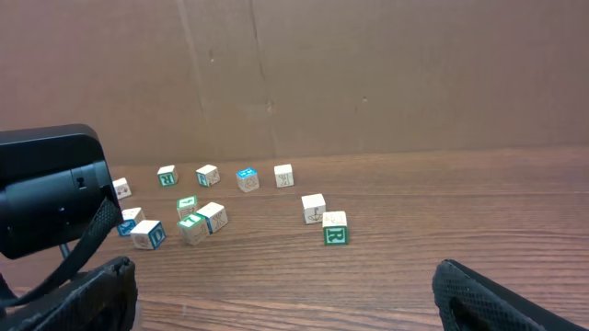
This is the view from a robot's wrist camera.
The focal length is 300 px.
> To drag the blue-marked cube at pixel x=148, y=234 away from the centre of the photo, which way should it be pulled, left or right?
A: left
B: right
A
> After a horizontal mirror of the image, is the teal-lettered cube at pixel x=334, y=217 found to the right or left of the blue-marked cube at pixel x=148, y=234?
A: left
B: right
A
